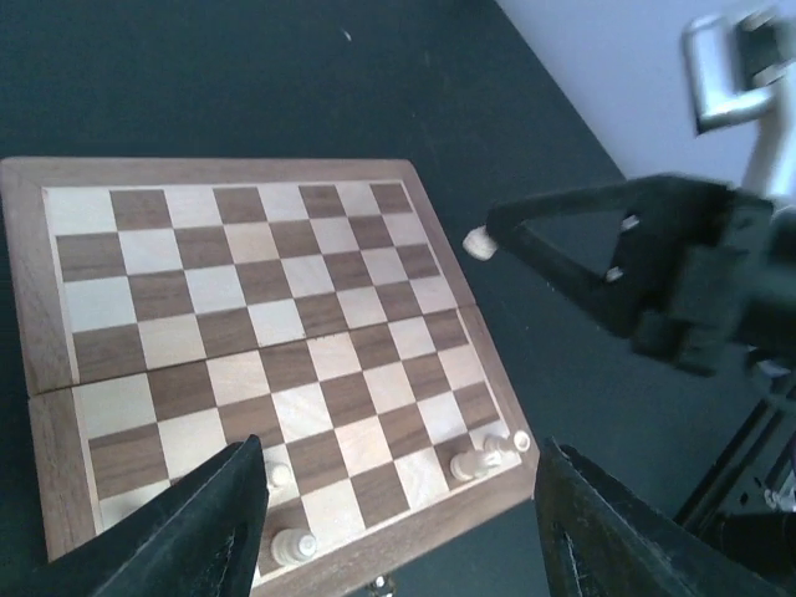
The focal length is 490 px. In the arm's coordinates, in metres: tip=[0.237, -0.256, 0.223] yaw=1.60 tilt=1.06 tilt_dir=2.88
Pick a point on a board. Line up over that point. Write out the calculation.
Board: at (294, 310)
Going straight down, the gripper lands at: (229, 541)
Offset right in the image ≈ 0.015 m
Offset up in the image ≈ 0.136 m
Image right, in the arm's axes = (cos(yaw), sin(yaw)) = (cos(1.60), sin(1.60)) = (-0.029, 1.000)
Image up, in the arm's axes = (-sin(yaw), cos(yaw)) = (-1.000, -0.029)
Move = offset right × image right + offset up × image up = 0.015 × (-0.029, 1.000) + 0.136 × (-1.000, -0.029) = (-0.136, 0.011) m
New position = tip + move = (0.237, -0.256) + (-0.136, 0.011) = (0.101, -0.245) m
Distance to move = √((-0.136)² + 0.011²) = 0.136 m
Lined up before the move (within 0.02 m)? 0.136 ≥ 0.02, so no
